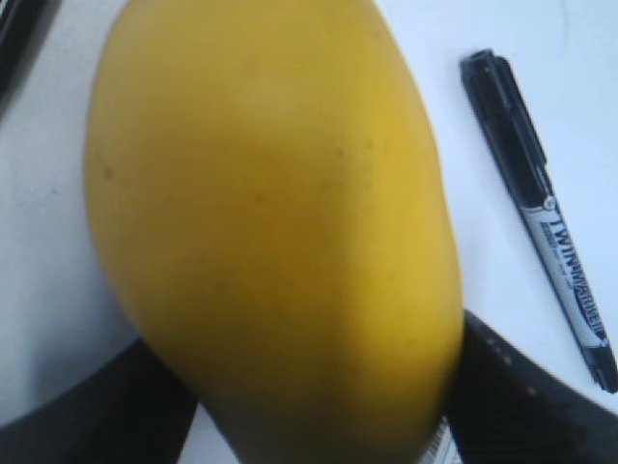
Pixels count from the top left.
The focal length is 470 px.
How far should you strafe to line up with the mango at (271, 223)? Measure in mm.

Left: 7 millimetres.

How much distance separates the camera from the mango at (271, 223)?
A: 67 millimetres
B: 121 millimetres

A

